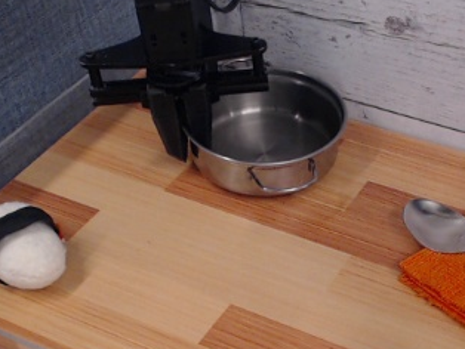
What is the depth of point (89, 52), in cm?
50.3
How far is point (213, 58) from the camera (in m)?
0.499
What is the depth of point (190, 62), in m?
0.497
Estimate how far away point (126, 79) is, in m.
0.516
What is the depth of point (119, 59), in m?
0.497
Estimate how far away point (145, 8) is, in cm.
47.1
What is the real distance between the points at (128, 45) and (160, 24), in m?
0.038
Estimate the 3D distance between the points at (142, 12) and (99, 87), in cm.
5.9
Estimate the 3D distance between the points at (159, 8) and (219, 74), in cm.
5.8
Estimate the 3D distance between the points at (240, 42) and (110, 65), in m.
0.073
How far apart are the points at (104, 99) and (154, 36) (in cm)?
5.5
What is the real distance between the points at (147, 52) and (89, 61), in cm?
3.4
